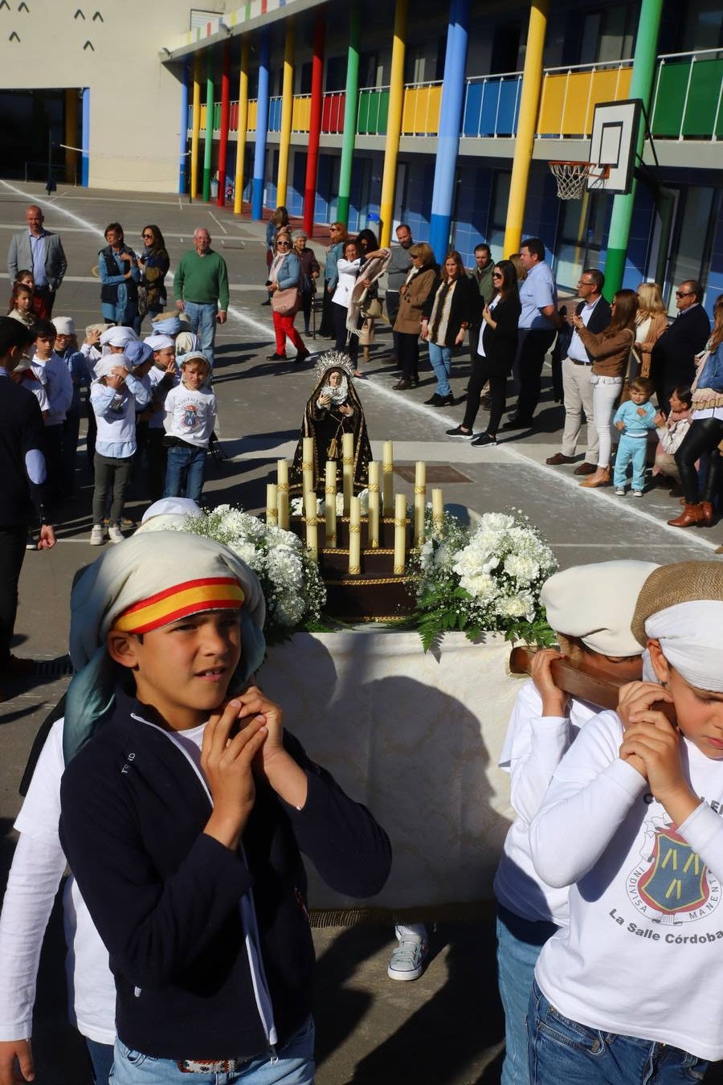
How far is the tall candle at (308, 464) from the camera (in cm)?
540.2
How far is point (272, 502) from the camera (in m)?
4.867
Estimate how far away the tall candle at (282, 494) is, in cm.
488.3
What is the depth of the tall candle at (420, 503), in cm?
490.6
